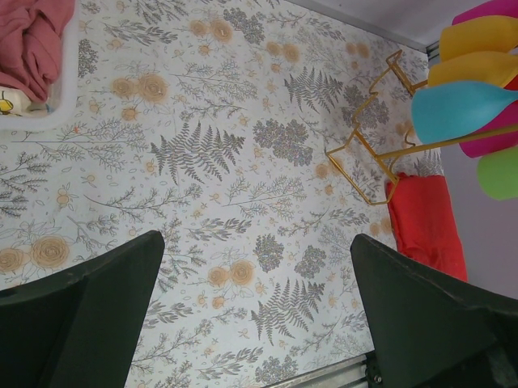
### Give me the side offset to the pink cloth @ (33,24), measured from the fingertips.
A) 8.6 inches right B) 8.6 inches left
B

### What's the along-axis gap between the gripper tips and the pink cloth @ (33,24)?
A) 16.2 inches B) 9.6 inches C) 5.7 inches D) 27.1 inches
B

